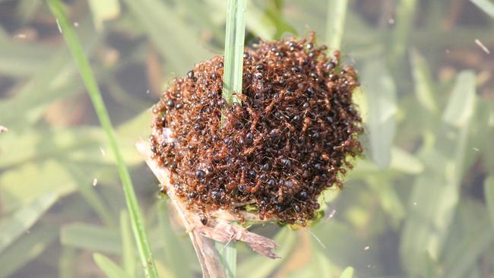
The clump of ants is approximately 0.05 metres in width.
